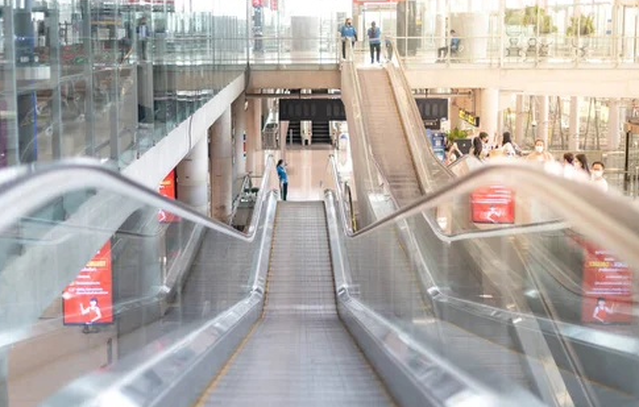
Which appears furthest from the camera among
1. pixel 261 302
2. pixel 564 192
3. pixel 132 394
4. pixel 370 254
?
pixel 261 302

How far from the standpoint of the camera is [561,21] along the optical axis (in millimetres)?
29503

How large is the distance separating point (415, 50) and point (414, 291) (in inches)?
1005

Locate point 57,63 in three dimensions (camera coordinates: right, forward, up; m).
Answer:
(-1.90, 7.31, 1.01)

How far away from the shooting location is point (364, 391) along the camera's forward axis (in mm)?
5611

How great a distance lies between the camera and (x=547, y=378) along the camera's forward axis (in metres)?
3.13

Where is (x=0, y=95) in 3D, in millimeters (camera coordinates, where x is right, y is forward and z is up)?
(-1879, 5953, 637)

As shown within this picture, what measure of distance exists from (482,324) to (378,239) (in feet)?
16.1

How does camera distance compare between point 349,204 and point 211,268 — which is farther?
point 349,204

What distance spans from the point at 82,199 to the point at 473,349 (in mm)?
1677

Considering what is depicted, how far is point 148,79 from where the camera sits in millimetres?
11182

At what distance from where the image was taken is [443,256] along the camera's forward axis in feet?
17.5

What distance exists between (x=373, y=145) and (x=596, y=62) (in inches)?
399

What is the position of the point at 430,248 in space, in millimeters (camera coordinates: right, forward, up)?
(639, 5868, -259)

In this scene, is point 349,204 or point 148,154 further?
point 349,204

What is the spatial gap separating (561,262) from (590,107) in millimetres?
35836

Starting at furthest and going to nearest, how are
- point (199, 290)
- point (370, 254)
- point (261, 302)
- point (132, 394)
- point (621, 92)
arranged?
point (621, 92), point (261, 302), point (370, 254), point (199, 290), point (132, 394)

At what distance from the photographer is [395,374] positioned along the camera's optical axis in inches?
207

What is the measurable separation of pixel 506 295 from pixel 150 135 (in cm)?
786

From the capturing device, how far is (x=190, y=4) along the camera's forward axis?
51.1ft

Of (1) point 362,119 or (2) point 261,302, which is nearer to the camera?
(2) point 261,302

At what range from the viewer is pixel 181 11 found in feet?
46.9

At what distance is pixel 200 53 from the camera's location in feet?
56.1
